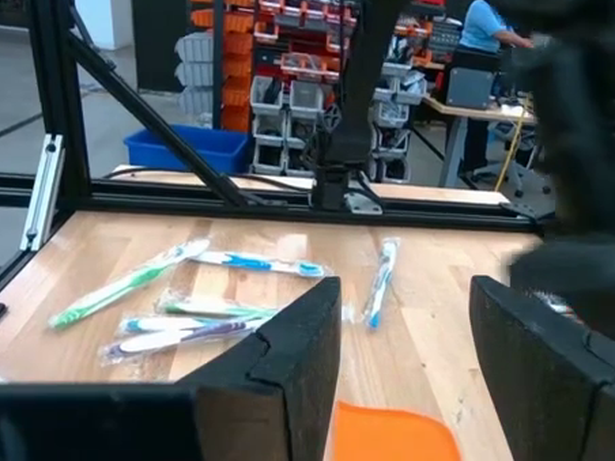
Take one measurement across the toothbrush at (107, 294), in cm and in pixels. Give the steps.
True span ≈ 20.0 cm
Endpoints: (51, 325), (207, 240)
Apparent span = √((207 - 51)² + (325 - 240)²) = 178 px
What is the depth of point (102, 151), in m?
2.870
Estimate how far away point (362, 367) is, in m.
0.421
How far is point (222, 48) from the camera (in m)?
2.385
